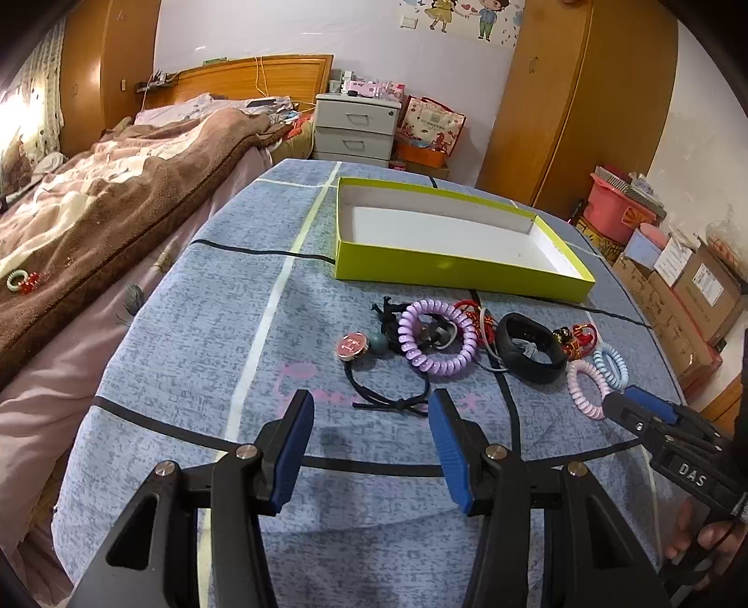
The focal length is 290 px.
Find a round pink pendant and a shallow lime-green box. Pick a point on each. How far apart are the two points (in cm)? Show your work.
Round pink pendant: at (353, 347), depth ≈ 17.0 cm
Shallow lime-green box: at (449, 271), depth ≈ 21.9 cm
Gap in the image plane ≈ 9.1 cm
Depth gap = 21.9 − 17.0 = 4.9 cm
Straight-line distance = √(gap in the image plane² + depth gap²) = √(9.1² + 4.9²) = 10.3 cm
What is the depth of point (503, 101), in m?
1.21
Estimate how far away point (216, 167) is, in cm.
54.1
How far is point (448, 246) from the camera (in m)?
0.28
